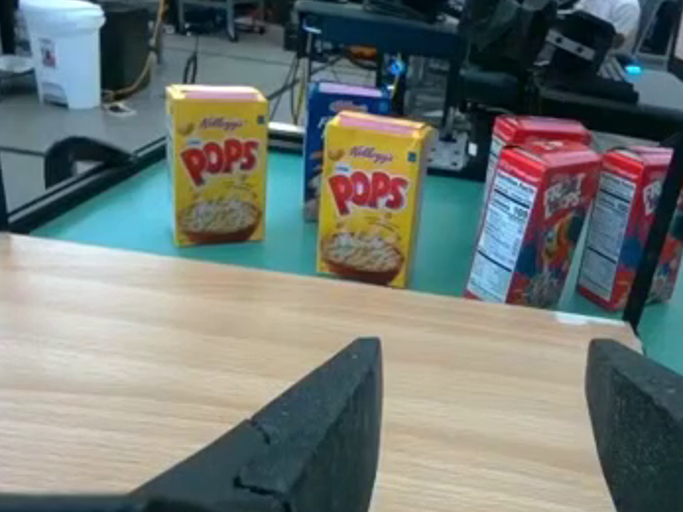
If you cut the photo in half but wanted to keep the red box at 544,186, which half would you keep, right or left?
right

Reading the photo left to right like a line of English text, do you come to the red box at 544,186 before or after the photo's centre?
after

